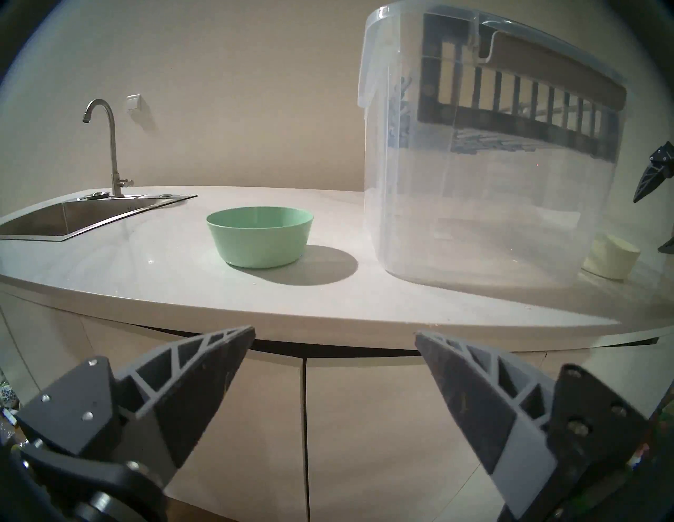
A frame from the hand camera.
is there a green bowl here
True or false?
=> True
